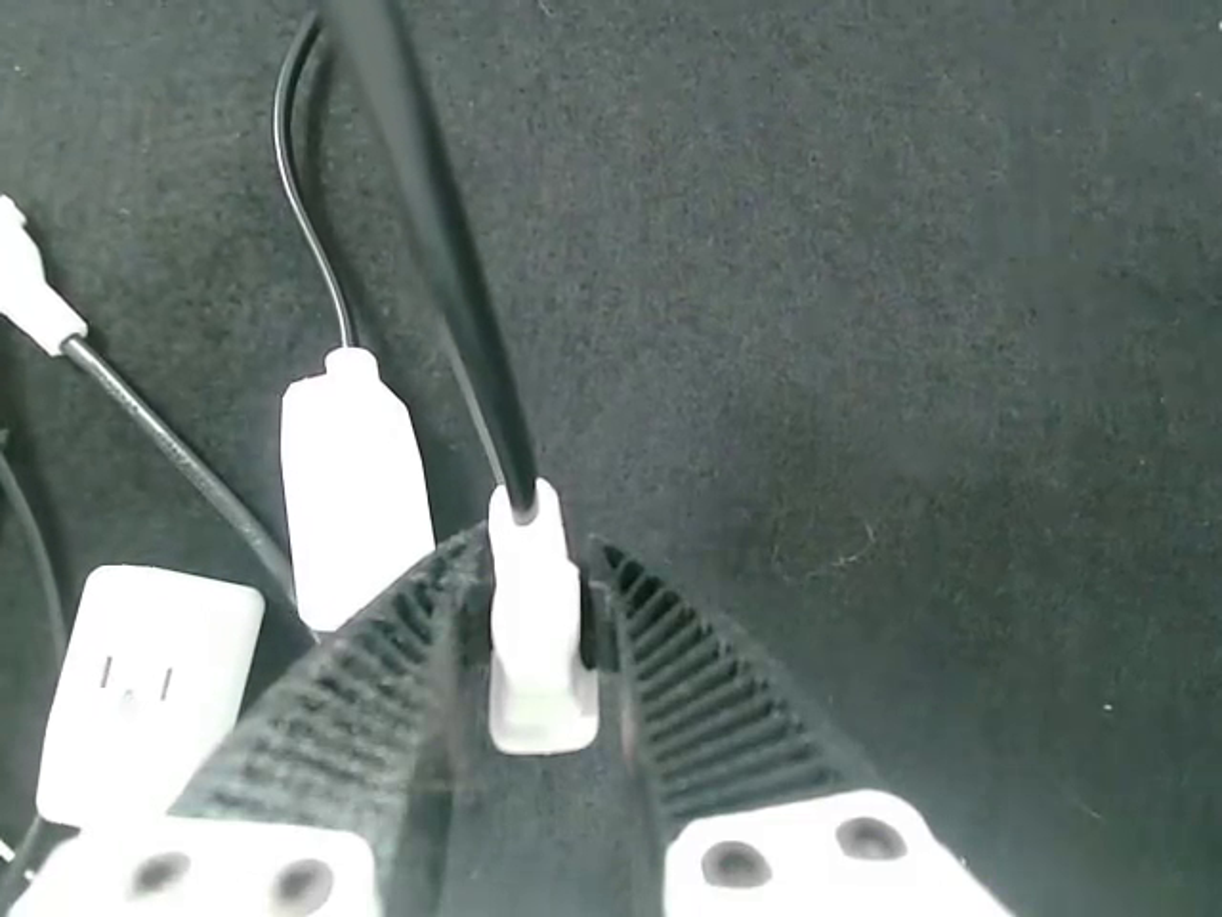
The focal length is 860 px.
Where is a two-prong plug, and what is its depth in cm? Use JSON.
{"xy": [533, 650], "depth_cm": 11.9}
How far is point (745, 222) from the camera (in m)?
0.191
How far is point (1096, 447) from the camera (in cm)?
17.7
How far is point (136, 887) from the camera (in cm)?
7.1
